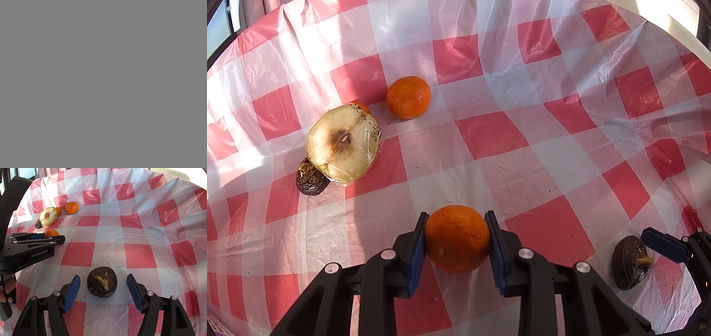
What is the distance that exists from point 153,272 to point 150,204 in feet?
0.557

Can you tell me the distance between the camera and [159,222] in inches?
6.68

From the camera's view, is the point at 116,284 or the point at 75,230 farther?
the point at 75,230

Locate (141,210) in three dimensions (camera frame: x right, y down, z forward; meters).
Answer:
(0.103, -0.112, 0.204)

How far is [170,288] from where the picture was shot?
10.6 centimetres

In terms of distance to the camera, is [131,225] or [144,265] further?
[131,225]

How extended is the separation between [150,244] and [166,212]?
0.284 feet

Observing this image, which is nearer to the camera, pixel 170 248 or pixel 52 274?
pixel 52 274

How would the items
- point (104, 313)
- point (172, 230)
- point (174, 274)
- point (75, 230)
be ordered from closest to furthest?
point (104, 313) < point (174, 274) < point (172, 230) < point (75, 230)

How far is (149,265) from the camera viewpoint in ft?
0.449

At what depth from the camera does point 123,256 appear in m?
0.151

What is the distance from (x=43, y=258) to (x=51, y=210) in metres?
0.203

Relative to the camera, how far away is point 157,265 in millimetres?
135

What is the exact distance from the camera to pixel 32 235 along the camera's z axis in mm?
134

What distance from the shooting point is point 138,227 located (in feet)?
0.667

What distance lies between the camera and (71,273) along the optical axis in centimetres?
13.2

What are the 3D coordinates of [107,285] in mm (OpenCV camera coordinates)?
(4, 39, 96)

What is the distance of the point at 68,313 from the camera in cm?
9.2

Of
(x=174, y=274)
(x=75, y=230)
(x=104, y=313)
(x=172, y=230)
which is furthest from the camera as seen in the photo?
(x=75, y=230)

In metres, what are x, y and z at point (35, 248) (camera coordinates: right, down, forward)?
(-0.075, -0.005, 0.075)

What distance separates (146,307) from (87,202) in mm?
309

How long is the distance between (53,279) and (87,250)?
0.267 feet

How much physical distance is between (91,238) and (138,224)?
0.129 metres
